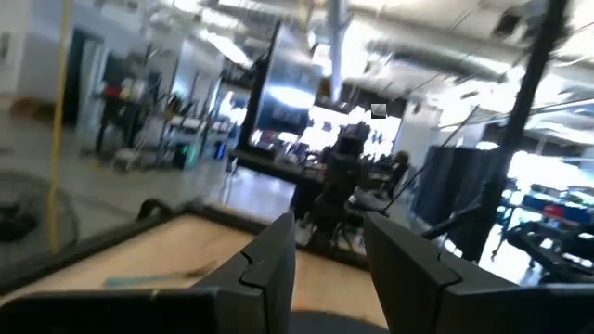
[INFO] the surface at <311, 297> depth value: 56 cm.
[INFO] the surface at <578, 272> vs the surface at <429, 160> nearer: The surface at <578, 272>.
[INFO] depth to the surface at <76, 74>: 472 cm.
